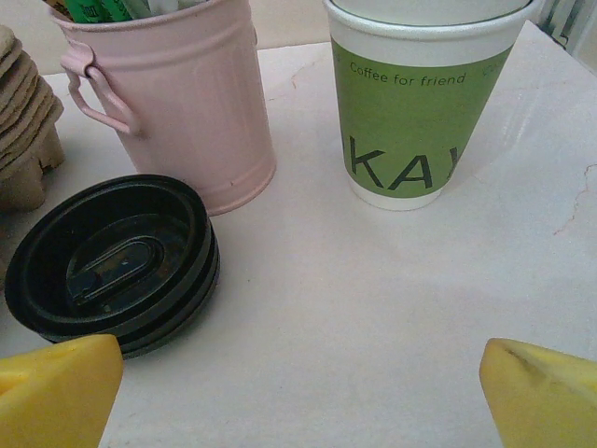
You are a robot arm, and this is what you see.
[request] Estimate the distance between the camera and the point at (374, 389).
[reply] 0.155m
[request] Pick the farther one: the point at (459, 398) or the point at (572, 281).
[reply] the point at (572, 281)
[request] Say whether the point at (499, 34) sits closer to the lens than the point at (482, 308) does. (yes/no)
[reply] yes
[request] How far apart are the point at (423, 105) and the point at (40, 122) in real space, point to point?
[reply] 0.228m
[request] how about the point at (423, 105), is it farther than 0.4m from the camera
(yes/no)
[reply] no
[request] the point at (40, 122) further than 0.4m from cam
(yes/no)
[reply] no
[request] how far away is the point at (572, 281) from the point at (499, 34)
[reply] 0.124m
